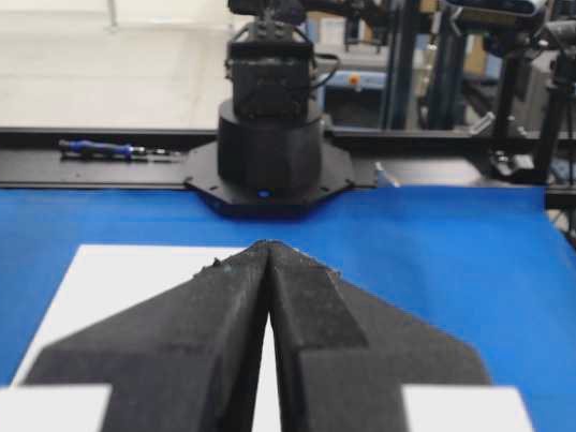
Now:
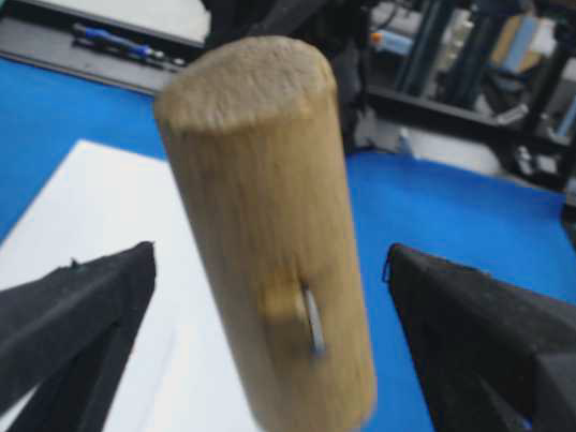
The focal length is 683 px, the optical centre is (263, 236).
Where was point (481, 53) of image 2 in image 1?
[453, 69]
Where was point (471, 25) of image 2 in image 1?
[434, 47]
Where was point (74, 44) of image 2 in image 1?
[62, 159]
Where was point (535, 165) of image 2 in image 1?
[513, 165]
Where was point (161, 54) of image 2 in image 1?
[143, 148]
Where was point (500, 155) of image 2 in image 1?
[477, 165]
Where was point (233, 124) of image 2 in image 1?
moved
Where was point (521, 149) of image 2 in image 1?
[499, 153]
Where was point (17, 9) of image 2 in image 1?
[6, 140]
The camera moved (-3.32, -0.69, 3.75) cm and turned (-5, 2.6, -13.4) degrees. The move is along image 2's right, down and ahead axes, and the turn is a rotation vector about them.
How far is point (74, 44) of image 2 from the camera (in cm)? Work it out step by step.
In image 1: (62, 159)
Lens distortion: small
Without the rotation = (62, 159) rotated by (5, -2.6, 13.4) degrees = (56, 47)
Disparity in x = 56 - 74 = -18 px
Pixels from centre = 56 - 263 = -207 px
Depth = (focal length * move right - pixels from centre * move ahead) / disparity = (683 * (-3.32) - (-207) * 3.75) / (-18) = (-2267.56 - (-776.25)) / (-18) = -1491.31 / (-18) = 82.9 cm
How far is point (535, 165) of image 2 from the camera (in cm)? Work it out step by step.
In image 1: (513, 165)
Lens distortion: small
Without the rotation = (513, 165) rotated by (5, -2.6, 13.4) degrees = (497, 162)
Disparity in x = 497 - 535 = -38 px
Pixels from centre = 497 - 263 = 234 px
Depth = (focal length * move right - pixels from centre * move ahead) / disparity = (683 * (-3.32) - 234 * 3.75) / (-38) = (-2267.56 - 877.5) / (-38) = -3145.06 / (-38) = 82.8 cm
